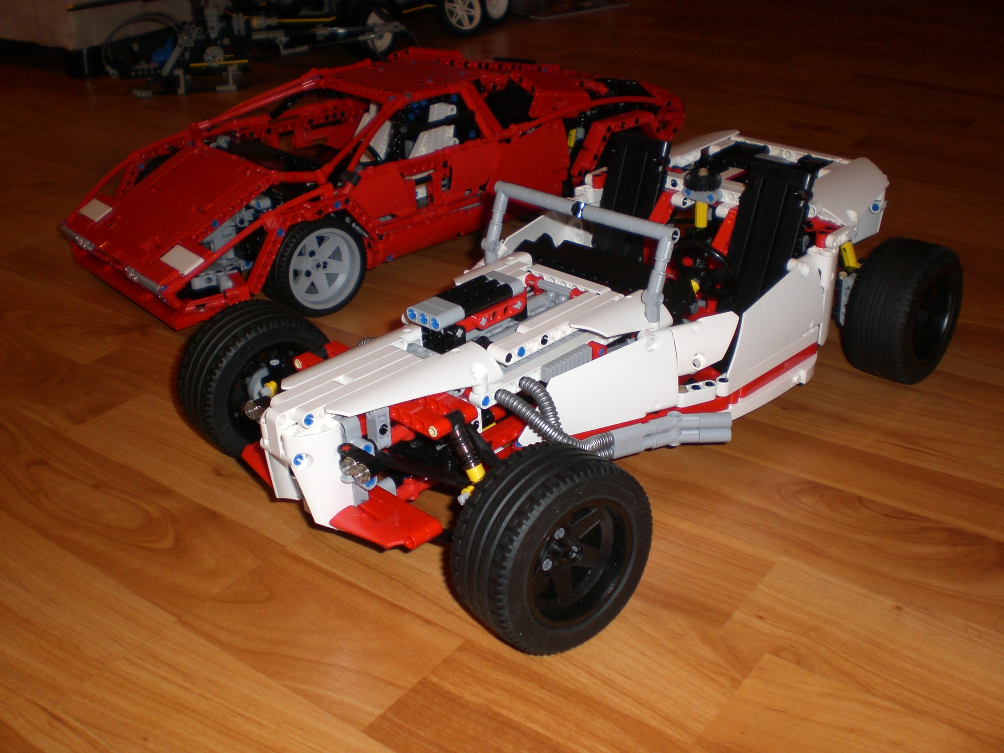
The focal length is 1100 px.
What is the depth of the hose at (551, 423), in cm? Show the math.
Endpoints: (495, 392), (613, 457)
Actual size ~ 6.4 cm
Size in pixels = sqrt((613 - 495)**2 + (457 - 392)**2) = 135 px
Distance from the camera = focal length * actual size / size in pixels = 1100 * 6.4 / 135 = 52.1 cm
